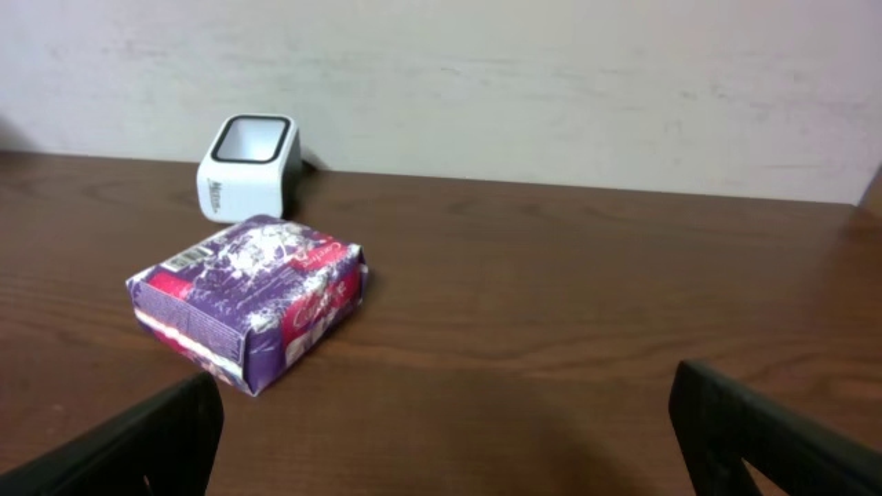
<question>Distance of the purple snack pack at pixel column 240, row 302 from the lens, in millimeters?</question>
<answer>282 millimeters from the camera.</answer>
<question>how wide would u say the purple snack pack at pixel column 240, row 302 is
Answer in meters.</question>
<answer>0.127 meters or so.</answer>
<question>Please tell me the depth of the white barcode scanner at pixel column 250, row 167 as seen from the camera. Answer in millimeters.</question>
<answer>About 454 millimeters.</answer>
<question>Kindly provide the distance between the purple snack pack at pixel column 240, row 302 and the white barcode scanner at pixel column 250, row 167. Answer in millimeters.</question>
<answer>~218 millimeters</answer>
